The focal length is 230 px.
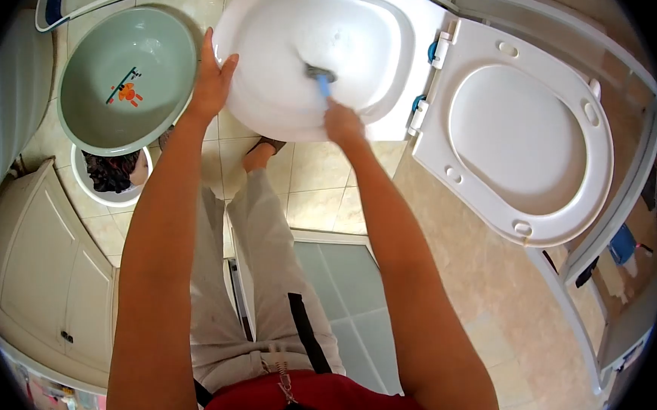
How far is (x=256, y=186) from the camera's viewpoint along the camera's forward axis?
2.441 ft

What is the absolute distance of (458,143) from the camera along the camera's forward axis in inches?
17.18

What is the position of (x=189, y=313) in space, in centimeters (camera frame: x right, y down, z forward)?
(-14.8, 12.0, 19.7)

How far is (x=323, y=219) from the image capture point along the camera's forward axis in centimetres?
132.1

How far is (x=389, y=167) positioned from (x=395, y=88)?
2.475 ft

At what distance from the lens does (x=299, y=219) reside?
1.230m

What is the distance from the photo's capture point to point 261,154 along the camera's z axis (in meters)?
0.822

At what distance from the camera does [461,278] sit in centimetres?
92.8

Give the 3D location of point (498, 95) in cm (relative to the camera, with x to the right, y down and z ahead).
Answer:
(39.1, -24.4, 37.8)

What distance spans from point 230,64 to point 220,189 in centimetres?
69.6

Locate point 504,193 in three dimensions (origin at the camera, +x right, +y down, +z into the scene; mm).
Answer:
(394, -22, 410)

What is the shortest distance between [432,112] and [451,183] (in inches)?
6.38

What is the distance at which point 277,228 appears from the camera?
2.081 ft

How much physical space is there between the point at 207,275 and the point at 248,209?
275mm

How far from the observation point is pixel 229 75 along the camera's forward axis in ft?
0.964

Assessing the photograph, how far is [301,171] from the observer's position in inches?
40.23
